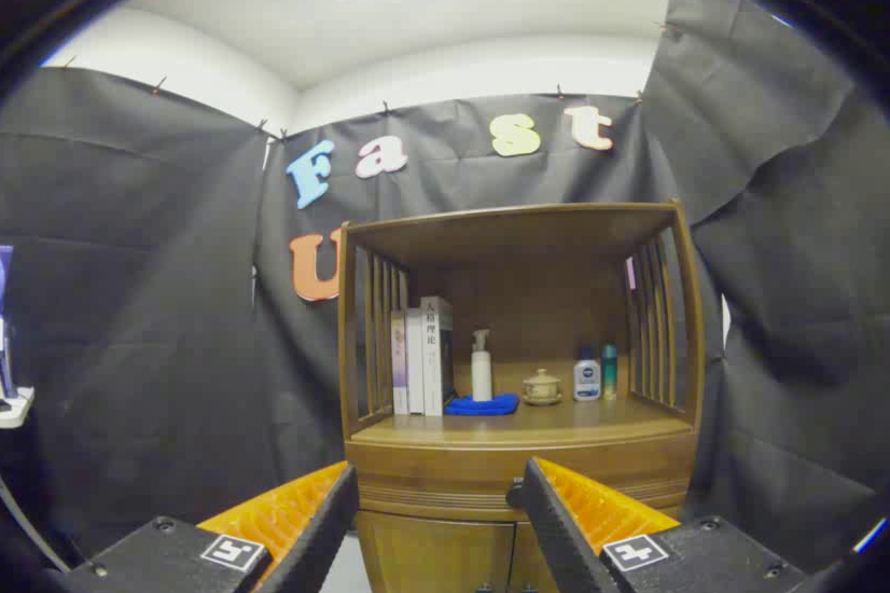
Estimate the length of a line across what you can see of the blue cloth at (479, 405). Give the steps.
Physical span: about 18.2 cm
Edge pixels: (445, 407), (517, 403)
Apparent span = sqrt((517 - 445)^2 + (407 - 403)^2) = 72 px
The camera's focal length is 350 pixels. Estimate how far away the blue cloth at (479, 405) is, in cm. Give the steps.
Depth = focal length * physical span / apparent span = 350 * 18.2 / 72 = 88.5 cm
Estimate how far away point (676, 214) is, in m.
0.461
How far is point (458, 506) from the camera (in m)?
0.481
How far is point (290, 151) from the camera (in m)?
1.509
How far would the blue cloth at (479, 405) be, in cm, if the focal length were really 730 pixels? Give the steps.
Depth = focal length * physical span / apparent span = 730 * 18.2 / 72 = 184.5 cm
